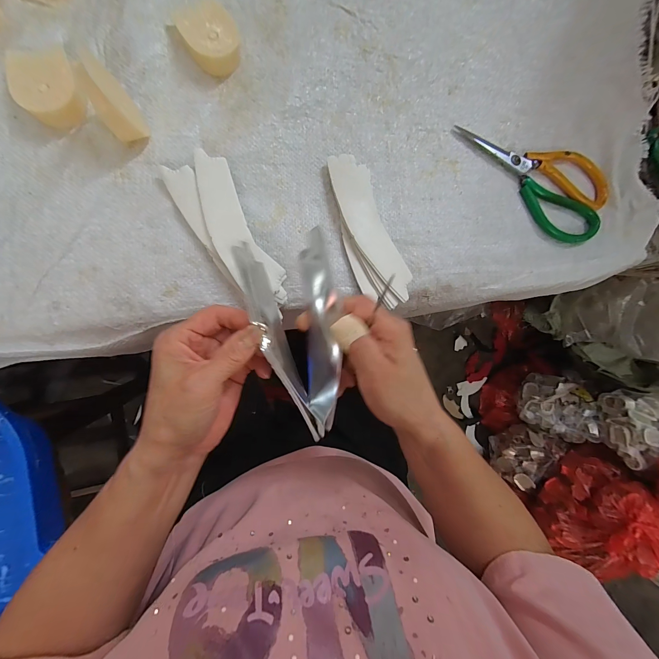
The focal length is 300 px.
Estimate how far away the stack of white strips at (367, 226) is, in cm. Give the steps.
Edges: (332, 156), (395, 308)
Real size across the view ≈ 16.7 cm
Apparent size = √((395 - 332)² + (308 - 156)²) = 165 px
Depth = focal length × real size / apparent size = 300 × 16.7 / 165 = 30.4 cm
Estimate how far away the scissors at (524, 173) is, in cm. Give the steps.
Edges: (460, 126), (564, 243)
Real size across the view ≈ 17.5 cm
Apparent size = √((564 - 460)² + (243 - 126)²) = 157 px
Depth = focal length × real size / apparent size = 300 × 17.5 / 157 = 33.4 cm
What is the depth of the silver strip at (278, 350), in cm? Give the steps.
Edges: (315, 227), (317, 441)
Real size across the view ≈ 16.4 cm
Apparent size = √((317 - 315)² + (441 - 227)²) = 214 px
Depth = focal length × real size / apparent size = 300 × 16.4 / 214 = 23.0 cm
